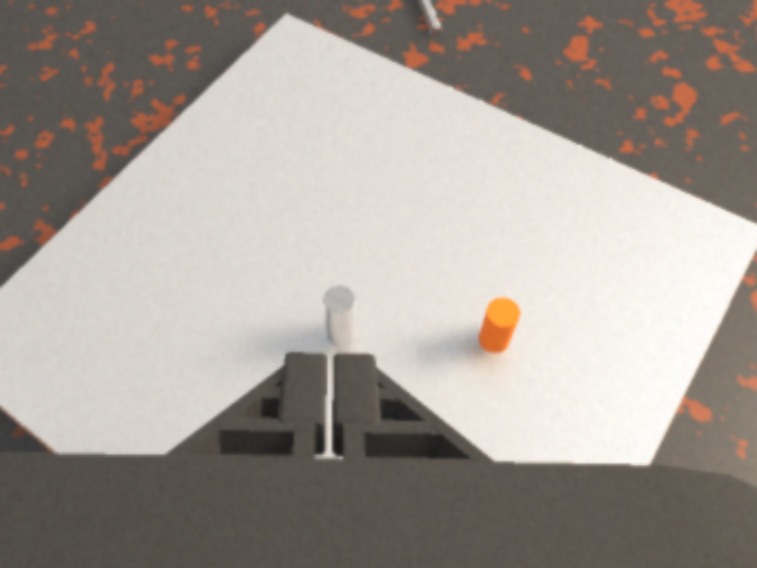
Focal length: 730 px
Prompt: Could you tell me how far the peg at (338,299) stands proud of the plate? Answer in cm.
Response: Around 1.7 centimeters.

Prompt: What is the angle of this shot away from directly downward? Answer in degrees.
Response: Around 30°.

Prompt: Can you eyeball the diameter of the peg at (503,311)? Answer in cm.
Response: Around 0.7 centimeters.

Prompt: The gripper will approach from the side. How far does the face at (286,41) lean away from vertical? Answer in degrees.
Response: Around 90°.

